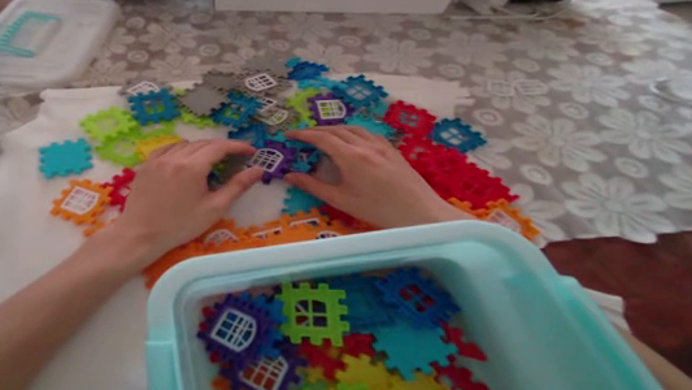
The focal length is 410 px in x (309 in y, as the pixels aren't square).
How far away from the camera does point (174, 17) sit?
1.722ft

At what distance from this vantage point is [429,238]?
0.971 feet

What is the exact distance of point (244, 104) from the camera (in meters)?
0.44

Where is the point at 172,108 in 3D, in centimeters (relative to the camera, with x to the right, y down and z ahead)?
(-18.7, -12.4, 42.0)

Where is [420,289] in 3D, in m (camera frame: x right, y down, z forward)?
(0.052, 0.095, 0.393)

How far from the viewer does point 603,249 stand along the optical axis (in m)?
0.49

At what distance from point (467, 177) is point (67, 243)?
395mm

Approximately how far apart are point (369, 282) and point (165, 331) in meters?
0.19

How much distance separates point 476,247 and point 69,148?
14.69 inches

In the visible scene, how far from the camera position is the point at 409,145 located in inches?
18.60

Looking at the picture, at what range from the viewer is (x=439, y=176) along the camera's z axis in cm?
46.2

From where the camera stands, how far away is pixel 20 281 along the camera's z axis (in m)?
0.33

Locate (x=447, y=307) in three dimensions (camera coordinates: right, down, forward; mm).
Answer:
(69, 109, 388)

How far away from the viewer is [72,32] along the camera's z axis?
1.512ft

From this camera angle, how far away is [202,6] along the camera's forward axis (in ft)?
1.78

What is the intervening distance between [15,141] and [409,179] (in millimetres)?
400

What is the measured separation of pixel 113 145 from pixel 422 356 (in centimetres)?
35.1

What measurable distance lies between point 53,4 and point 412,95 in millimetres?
555
